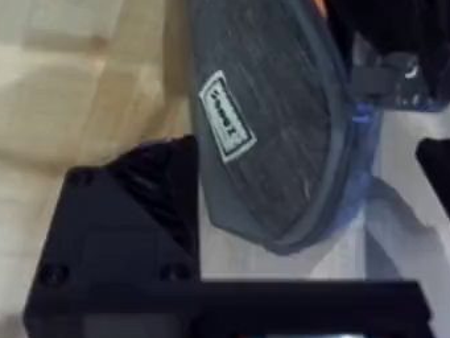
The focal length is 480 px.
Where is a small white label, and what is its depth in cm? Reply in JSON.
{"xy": [232, 132], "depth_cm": 20.8}
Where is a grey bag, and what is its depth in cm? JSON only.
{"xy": [285, 128], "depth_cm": 18.6}
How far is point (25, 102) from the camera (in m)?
0.25
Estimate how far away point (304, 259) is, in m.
0.23
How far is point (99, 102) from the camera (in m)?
0.26
